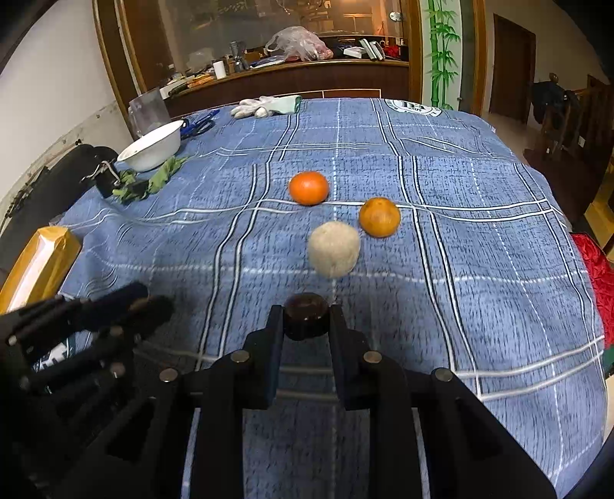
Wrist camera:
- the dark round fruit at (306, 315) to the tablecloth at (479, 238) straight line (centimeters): 16.3
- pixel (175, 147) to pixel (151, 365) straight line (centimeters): 38.7
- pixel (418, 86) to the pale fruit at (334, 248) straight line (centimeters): 80.7
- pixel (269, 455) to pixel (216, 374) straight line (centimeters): 7.3
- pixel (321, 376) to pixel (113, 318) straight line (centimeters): 11.8
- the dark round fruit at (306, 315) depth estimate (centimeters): 11.1
